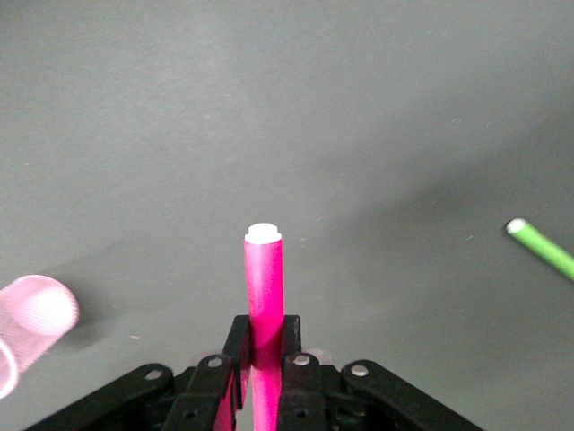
The pink marker at (265, 278) nearer to the lens than pixel (202, 339)? (yes/no) Answer: Yes
Now find how far the pink marker at (265, 278) is from the pink cup at (31, 323). Answer: 0.337 meters
What is the depth value of the pink cup at (31, 323)? Answer: 0.351 meters
